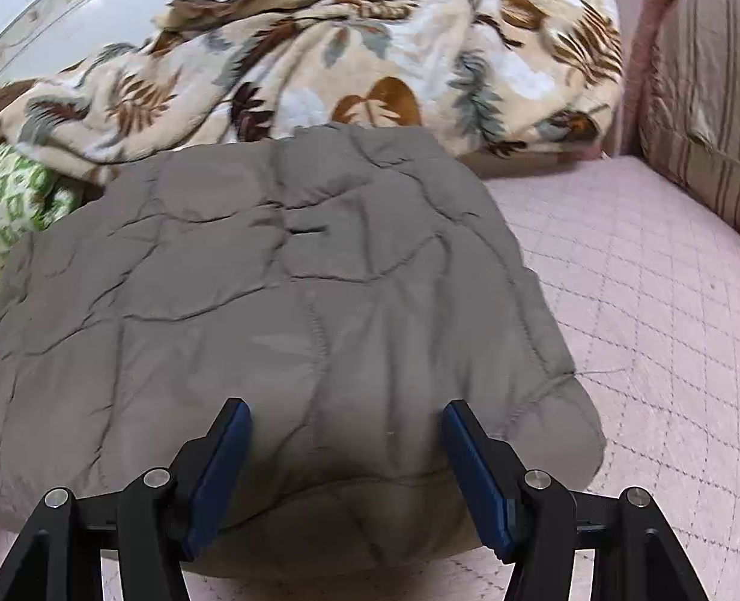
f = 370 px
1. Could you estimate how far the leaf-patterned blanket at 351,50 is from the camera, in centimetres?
36.8 cm
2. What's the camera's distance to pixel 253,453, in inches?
4.9 in
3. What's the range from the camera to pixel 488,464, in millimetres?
79 mm
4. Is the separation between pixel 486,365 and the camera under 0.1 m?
No
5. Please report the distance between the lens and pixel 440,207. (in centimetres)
20.6 cm
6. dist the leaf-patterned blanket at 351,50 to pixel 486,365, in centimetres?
40.2 cm
